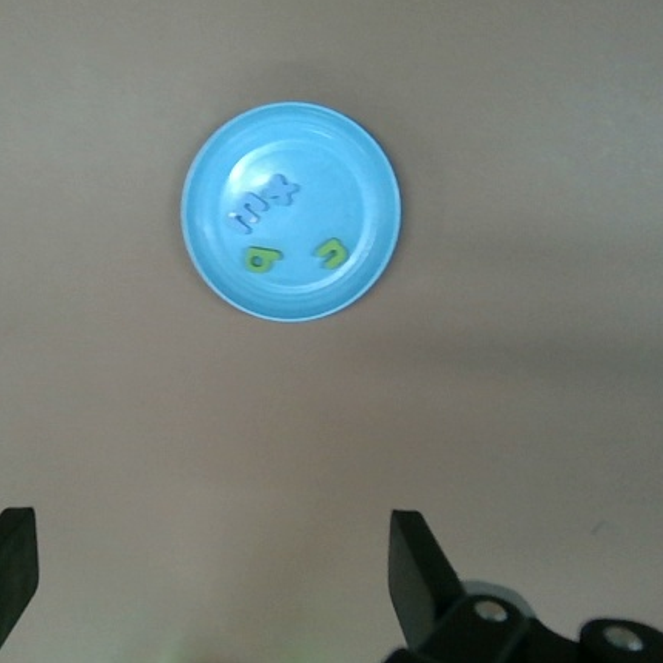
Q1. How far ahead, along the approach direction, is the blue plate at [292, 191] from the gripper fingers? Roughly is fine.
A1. Roughly 41 cm ahead of the tips.

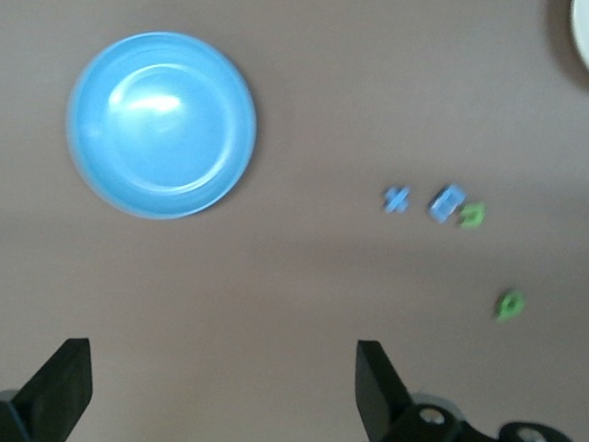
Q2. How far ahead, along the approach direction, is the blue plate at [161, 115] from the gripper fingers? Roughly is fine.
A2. Roughly 35 cm ahead of the tips.

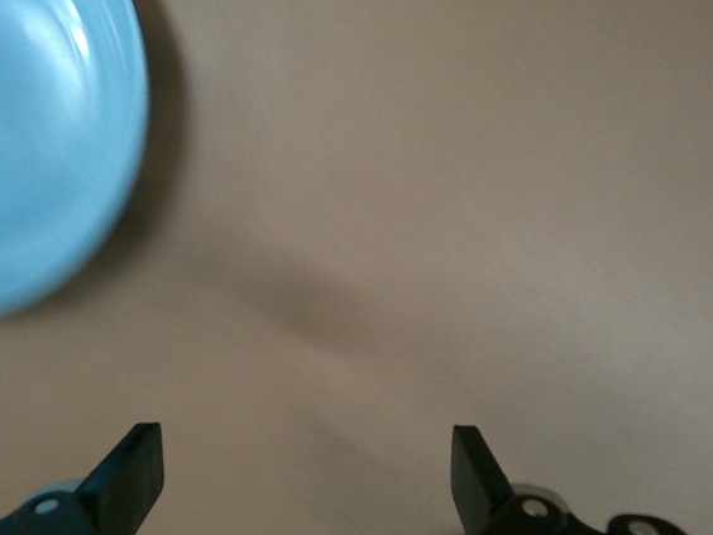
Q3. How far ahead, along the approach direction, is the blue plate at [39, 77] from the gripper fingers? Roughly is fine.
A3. Roughly 6 cm ahead of the tips.

